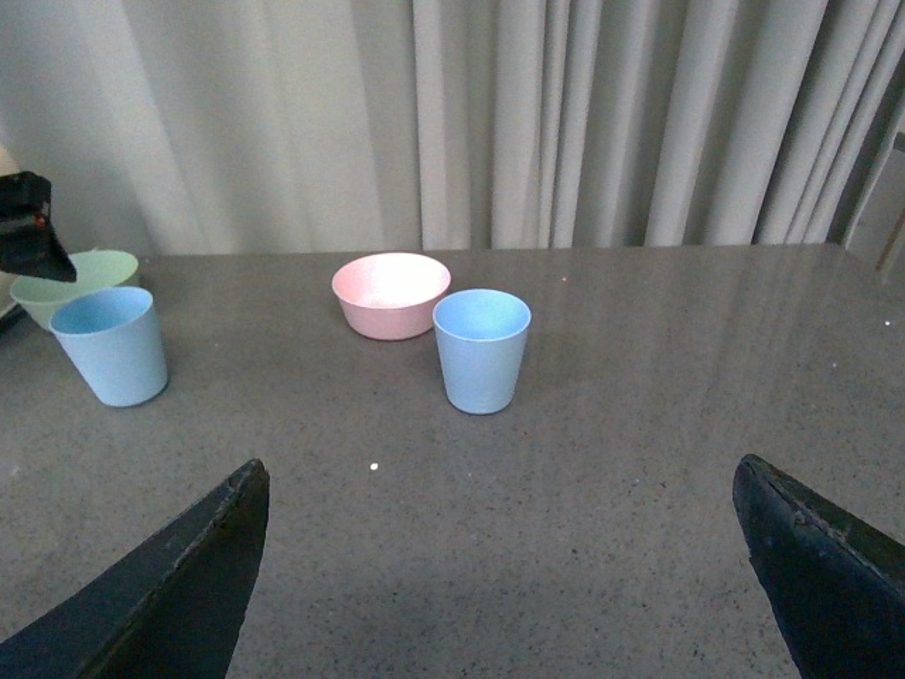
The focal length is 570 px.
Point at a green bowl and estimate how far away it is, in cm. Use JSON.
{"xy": [102, 269], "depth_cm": 64.6}
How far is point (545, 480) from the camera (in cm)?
40.4
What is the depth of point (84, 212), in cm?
71.6
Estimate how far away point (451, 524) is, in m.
0.372
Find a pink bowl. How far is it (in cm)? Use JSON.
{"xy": [388, 290], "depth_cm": 63.1}
